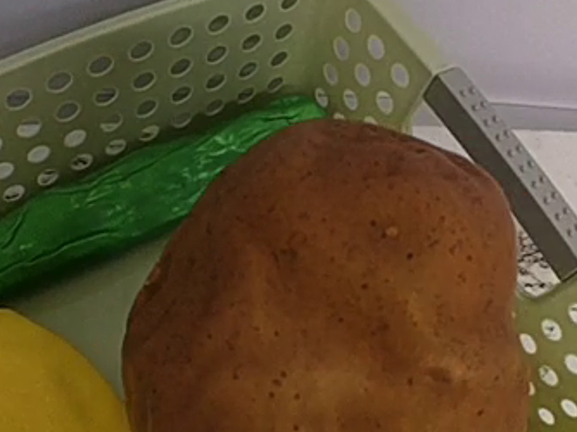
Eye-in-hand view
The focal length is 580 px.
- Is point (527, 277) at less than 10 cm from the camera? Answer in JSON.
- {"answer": false}
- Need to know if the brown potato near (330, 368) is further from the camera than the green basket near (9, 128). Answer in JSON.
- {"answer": false}
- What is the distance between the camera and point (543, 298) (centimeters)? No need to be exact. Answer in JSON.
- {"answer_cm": 18}
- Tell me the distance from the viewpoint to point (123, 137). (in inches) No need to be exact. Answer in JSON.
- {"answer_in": 9}
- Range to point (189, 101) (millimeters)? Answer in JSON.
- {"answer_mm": 226}
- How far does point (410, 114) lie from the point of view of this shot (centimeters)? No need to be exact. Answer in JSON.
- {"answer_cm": 21}
